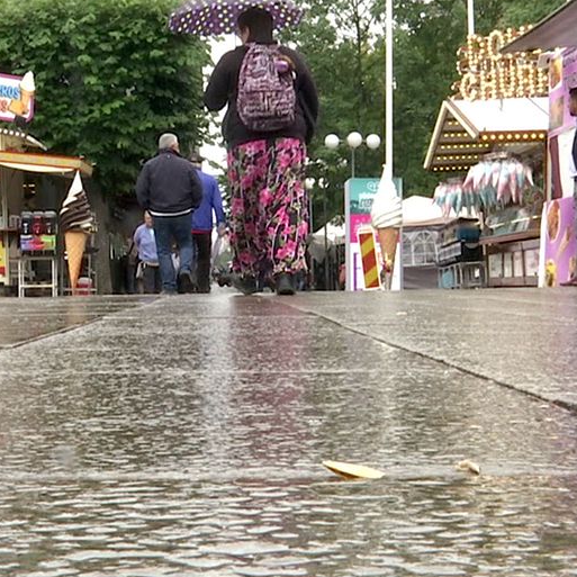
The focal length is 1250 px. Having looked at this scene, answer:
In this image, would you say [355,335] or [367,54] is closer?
[355,335]

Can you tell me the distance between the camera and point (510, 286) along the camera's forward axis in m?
19.7

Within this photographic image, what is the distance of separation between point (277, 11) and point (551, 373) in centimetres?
935

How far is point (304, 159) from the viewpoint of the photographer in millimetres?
8146

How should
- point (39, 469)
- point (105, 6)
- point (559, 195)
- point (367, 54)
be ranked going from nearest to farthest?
point (39, 469), point (559, 195), point (105, 6), point (367, 54)

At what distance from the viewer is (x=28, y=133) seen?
2990cm

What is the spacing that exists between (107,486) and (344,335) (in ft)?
8.50

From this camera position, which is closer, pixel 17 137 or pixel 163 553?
pixel 163 553

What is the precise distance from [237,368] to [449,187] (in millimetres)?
18898

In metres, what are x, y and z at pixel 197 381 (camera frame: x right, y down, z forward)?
(-0.17, 0.18, 2.38)

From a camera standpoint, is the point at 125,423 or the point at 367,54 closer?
the point at 125,423

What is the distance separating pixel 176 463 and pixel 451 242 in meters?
23.5

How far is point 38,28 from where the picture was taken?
1240 inches

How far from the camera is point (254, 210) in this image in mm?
8363

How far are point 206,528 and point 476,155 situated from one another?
24.4 metres

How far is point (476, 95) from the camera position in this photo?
19657mm

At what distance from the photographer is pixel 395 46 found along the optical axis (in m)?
41.9

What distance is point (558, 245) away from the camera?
15.2 m

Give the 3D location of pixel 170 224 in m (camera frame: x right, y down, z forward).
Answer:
(-1.11, -0.60, 11.77)

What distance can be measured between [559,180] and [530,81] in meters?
3.48

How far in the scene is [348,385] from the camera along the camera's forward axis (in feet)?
7.46

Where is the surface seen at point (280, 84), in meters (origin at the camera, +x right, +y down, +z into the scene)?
(-0.05, -1.27, 7.79)

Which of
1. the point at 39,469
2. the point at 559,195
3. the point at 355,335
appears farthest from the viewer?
the point at 559,195
